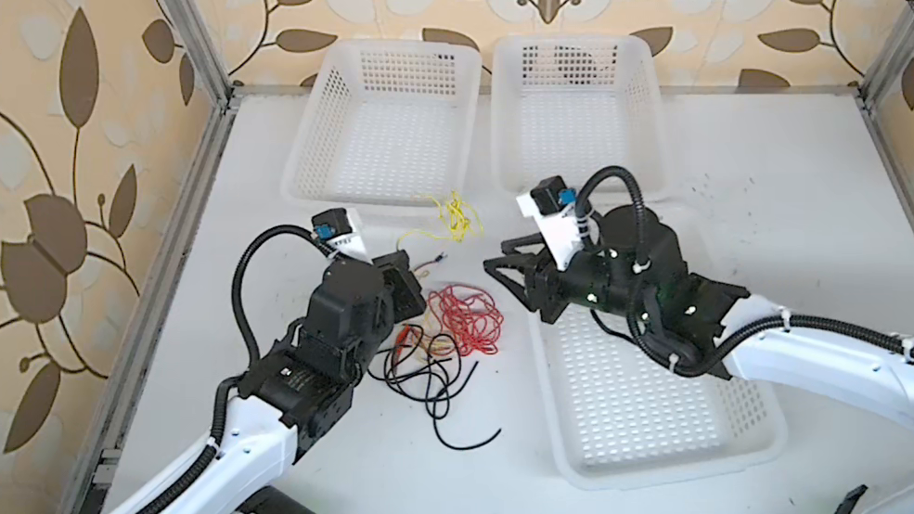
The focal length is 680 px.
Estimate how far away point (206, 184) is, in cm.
112.5
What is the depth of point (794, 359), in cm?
54.5
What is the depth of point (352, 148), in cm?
114.4
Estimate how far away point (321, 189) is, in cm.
106.5
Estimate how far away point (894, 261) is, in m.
1.00
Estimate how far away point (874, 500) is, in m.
0.64
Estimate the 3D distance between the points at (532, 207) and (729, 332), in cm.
22.4
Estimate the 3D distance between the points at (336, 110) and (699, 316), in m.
0.72
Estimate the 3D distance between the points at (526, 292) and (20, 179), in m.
0.58
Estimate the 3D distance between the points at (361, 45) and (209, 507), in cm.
81.4
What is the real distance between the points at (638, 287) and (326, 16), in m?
0.75
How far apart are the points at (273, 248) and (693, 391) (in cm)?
55.5
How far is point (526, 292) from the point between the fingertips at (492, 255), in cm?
8.3
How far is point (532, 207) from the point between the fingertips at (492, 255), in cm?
11.5
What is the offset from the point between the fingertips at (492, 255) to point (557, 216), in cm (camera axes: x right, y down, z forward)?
6.7, -5.3, -9.6
